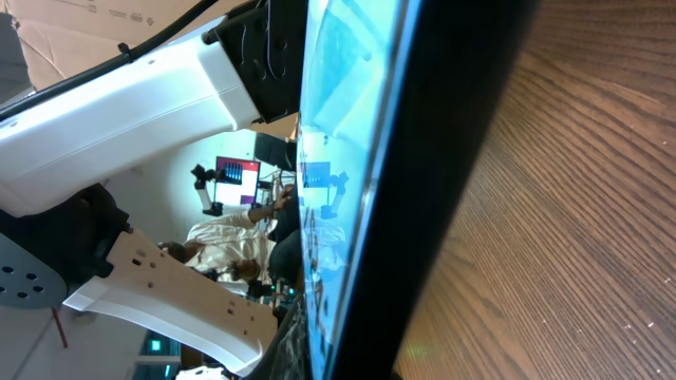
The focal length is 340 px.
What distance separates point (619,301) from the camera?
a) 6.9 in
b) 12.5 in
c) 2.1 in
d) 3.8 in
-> a
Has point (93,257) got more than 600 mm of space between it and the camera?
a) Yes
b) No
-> b
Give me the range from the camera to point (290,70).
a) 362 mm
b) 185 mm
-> b
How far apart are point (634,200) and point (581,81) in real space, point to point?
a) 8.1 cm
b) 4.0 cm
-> a
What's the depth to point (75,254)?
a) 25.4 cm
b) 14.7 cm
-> a
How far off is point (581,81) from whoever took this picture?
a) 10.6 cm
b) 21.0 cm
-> b
